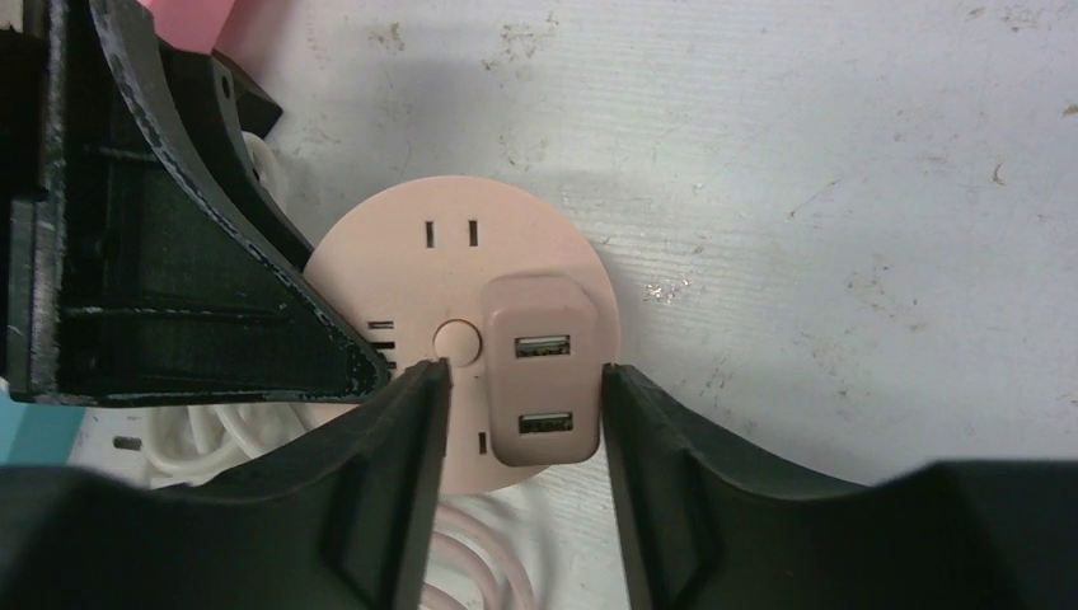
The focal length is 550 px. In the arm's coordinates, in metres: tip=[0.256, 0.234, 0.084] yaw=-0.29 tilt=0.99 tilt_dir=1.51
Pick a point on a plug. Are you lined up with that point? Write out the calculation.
Plug: at (540, 314)
Where the gripper would land if lowered straight down: (523, 371)
Error right in the image ~ 0.007 m
Error up in the image ~ 0.016 m
Image right, in the arm's axes = (cos(yaw), sin(yaw)) = (cos(-0.29), sin(-0.29)) = (0.958, -0.286)
Image up, in the arm's axes = (-sin(yaw), cos(yaw)) = (0.286, 0.958)
Move = error right * image right + error up * image up = 0.007 * (0.958, -0.286) + 0.016 * (0.286, 0.958) = (0.011, 0.013) m
New position = tip + move = (0.256, 0.234) + (0.011, 0.013) = (0.267, 0.247) m
Length of the move = sqrt(0.011**2 + 0.013**2) = 0.017 m
Lined up (within 0.02 m)? 0.017 < 0.02, so yes
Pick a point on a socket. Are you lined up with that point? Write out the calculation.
Socket: at (450, 231)
Where the gripper would land if lowered straight down: (523, 371)
Error right in the image ~ -0.027 m
Error up in the image ~ 0.042 m
Image right, in the arm's axes = (cos(yaw), sin(yaw)) = (cos(-0.29), sin(-0.29)) = (0.958, -0.286)
Image up, in the arm's axes = (-sin(yaw), cos(yaw)) = (0.286, 0.958)
Move = error right * image right + error up * image up = -0.027 * (0.958, -0.286) + 0.042 * (0.286, 0.958) = (-0.014, 0.048) m
New position = tip + move = (0.256, 0.234) + (-0.014, 0.048) = (0.242, 0.282) m
Length of the move = sqrt((-0.014)**2 + 0.048**2) = 0.050 m
Lined up (within 0.02 m)? 0.050 >= 0.02, so no
